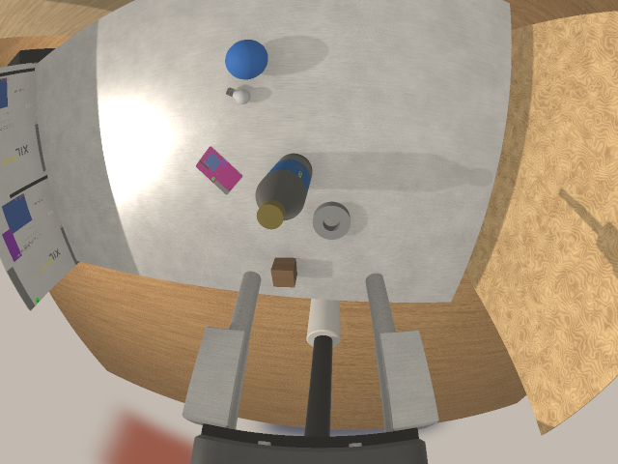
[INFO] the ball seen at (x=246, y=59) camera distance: 28.9cm
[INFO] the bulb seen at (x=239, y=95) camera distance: 35.0cm
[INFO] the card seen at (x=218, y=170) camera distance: 44.2cm
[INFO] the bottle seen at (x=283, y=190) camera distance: 29.0cm
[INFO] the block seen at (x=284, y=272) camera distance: 48.8cm
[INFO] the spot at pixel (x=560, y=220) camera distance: 30.1cm
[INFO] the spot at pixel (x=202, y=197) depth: 47.3cm
